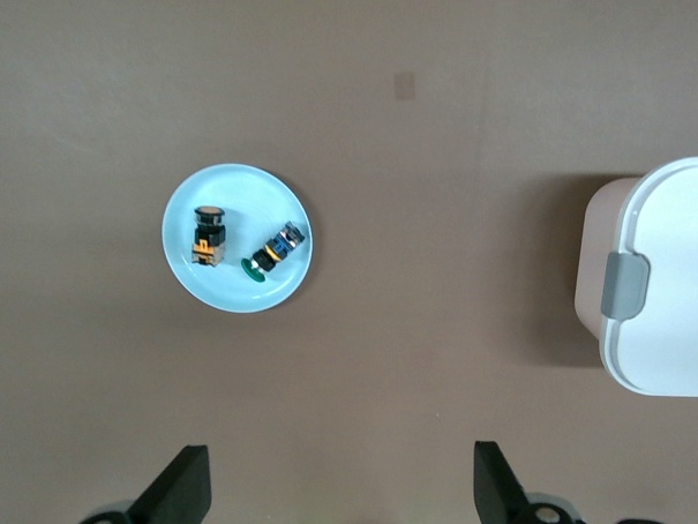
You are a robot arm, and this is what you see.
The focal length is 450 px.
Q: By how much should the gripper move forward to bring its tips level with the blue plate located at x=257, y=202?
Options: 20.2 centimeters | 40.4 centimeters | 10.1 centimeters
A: 40.4 centimeters
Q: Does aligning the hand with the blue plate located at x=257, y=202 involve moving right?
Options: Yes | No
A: No
